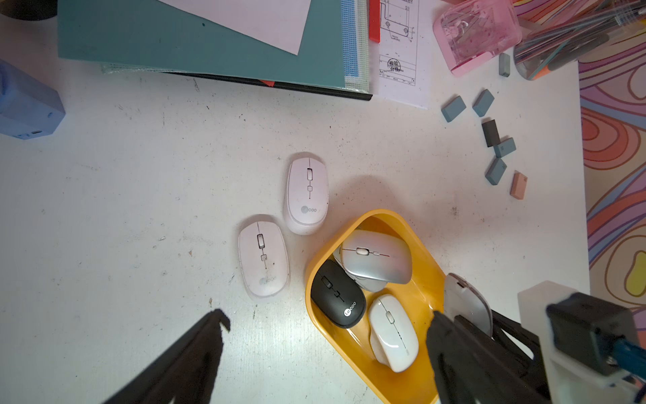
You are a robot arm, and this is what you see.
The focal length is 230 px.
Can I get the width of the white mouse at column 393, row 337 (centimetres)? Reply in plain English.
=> Measured across, the white mouse at column 393, row 337 comes to 6.6 centimetres.
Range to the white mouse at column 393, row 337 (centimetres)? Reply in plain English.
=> The z-distance from the camera to the white mouse at column 393, row 337 is 32.3 centimetres.
